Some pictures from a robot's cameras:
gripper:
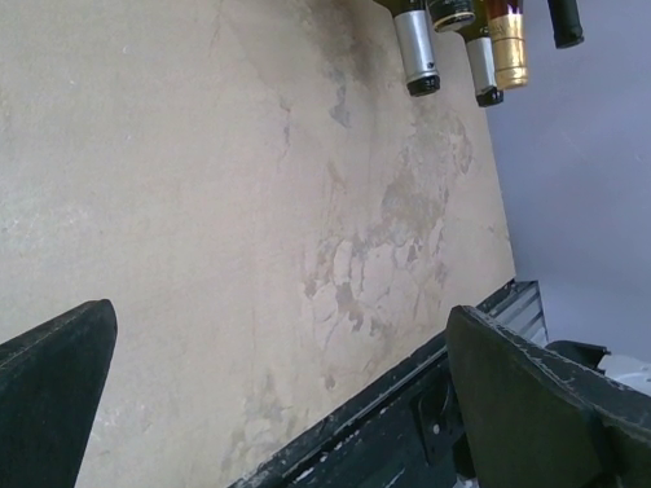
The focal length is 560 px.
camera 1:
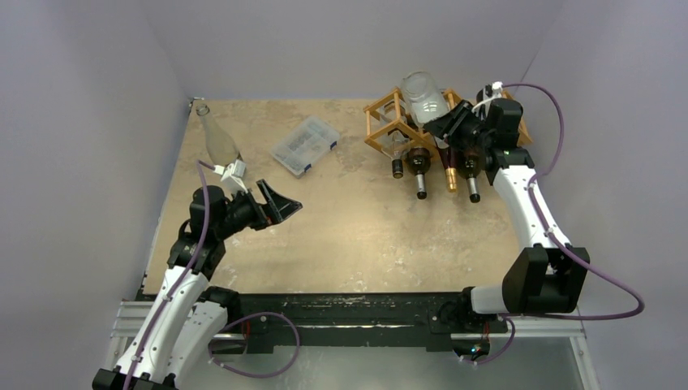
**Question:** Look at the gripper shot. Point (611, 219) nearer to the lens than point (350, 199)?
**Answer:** no

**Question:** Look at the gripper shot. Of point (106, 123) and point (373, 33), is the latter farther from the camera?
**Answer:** yes

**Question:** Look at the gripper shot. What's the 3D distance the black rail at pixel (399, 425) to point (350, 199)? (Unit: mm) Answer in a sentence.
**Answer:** A string stretched from the black rail at pixel (399, 425) to point (350, 199) would measure 218mm.

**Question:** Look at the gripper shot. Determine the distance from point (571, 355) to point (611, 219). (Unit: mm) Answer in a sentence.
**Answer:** The direct distance between point (571, 355) and point (611, 219) works out to 294mm.

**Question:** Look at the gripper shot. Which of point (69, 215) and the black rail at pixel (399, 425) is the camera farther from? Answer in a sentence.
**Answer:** Seen from the camera, of point (69, 215) and the black rail at pixel (399, 425) the further one is the black rail at pixel (399, 425).

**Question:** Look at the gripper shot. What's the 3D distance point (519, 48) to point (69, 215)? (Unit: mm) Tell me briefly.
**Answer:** Measured point to point, point (519, 48) and point (69, 215) are 399mm apart.

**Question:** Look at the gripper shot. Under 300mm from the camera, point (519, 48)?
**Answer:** no

